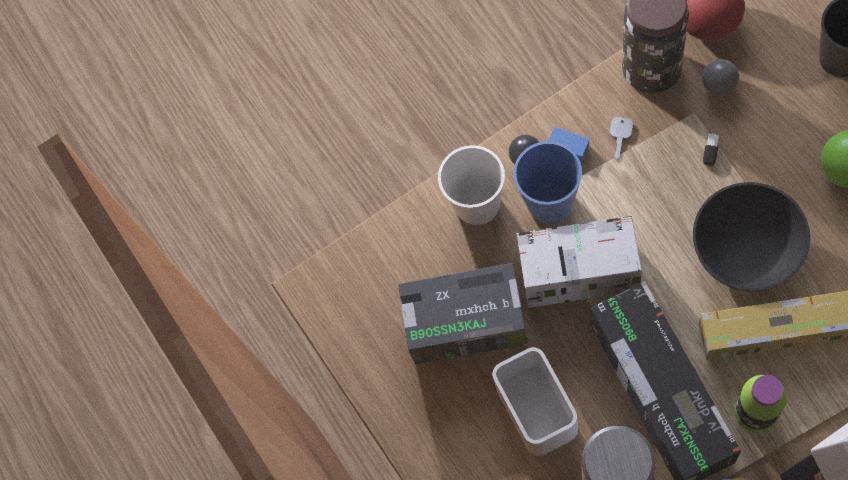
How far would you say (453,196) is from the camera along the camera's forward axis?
158.6cm

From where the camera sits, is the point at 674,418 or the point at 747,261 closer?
the point at 674,418

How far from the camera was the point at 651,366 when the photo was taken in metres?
1.445

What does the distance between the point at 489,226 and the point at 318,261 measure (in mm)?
204

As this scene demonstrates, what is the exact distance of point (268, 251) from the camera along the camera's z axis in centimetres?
227.1

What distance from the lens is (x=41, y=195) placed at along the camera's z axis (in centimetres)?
235.5

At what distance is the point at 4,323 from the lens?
2.283 metres

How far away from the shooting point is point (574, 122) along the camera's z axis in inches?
64.02

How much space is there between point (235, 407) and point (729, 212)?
702 millimetres

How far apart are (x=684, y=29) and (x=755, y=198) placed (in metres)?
0.206

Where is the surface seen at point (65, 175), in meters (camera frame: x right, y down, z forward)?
(-0.292, -0.052, 1.115)

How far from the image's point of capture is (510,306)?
149.4 cm

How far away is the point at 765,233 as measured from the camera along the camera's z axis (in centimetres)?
154.5

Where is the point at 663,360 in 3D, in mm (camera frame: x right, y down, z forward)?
(253, 127, 1445)

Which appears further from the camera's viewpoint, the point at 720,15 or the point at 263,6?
the point at 263,6

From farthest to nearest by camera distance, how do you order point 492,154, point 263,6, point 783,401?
point 263,6 → point 492,154 → point 783,401

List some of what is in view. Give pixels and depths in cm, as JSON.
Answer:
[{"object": "key", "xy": [620, 132], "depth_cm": 160.8}, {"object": "plug", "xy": [711, 150], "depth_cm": 157.8}]

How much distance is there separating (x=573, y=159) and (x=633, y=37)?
0.150m
